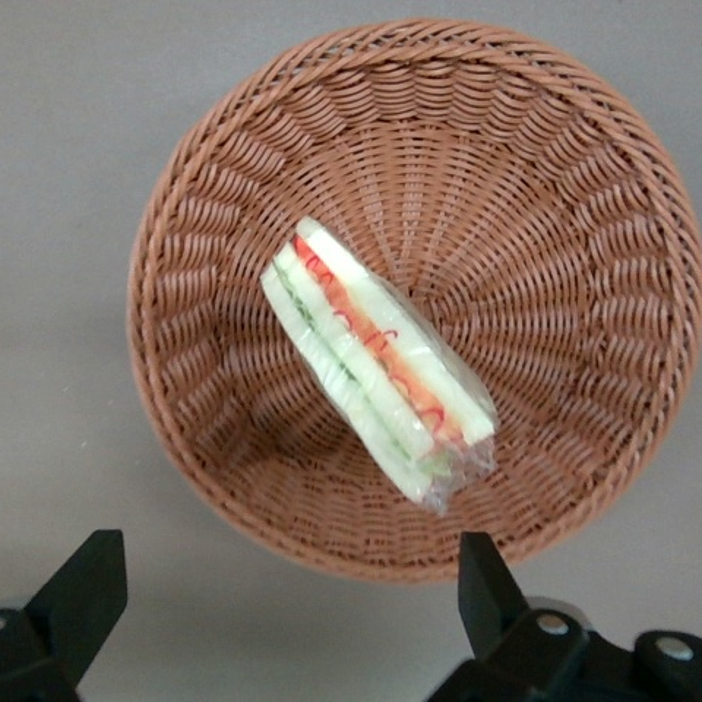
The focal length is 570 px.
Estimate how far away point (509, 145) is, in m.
0.30
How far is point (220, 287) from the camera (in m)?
0.33
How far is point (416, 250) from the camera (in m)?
0.32
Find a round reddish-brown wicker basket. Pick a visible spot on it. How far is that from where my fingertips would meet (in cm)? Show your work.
Where the fingertips would meet: pixel (296, 540), depth ≈ 16.3 cm
Round reddish-brown wicker basket: pixel (568, 220), depth ≈ 31.2 cm
Forward = object depth - fingertip depth = 31.2 - 16.3 = 14.9 cm
Right of the fingertips ≈ 13.9 cm
Down from the fingertips ≈ -12.9 cm
Total distance = sqrt(forward^2 + right^2 + down^2) = sqrt(14.9^2 + 13.9^2 + (-12.9)^2) = 24.1 cm
